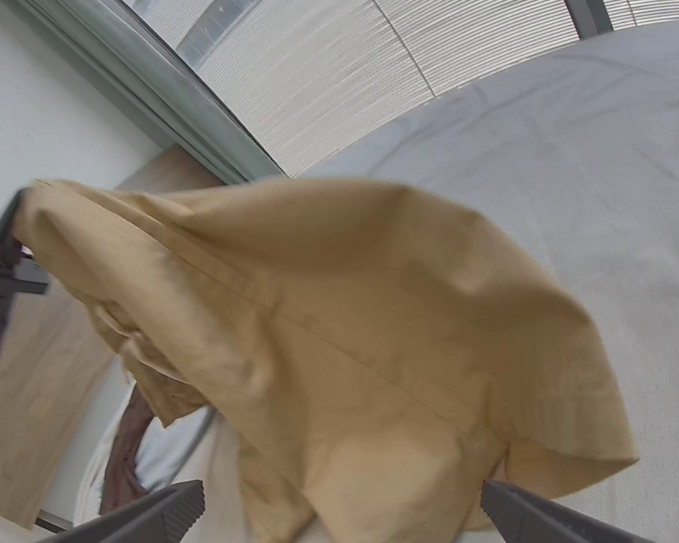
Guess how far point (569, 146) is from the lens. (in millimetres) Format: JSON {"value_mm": 326}
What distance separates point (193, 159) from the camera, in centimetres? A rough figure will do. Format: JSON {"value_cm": 132}
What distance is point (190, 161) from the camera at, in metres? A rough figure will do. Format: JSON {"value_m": 1.31}
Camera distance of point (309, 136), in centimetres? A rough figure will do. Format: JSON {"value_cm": 127}
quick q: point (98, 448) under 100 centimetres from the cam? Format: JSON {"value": true}
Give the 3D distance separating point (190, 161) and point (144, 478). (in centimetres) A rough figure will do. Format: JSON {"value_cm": 134}
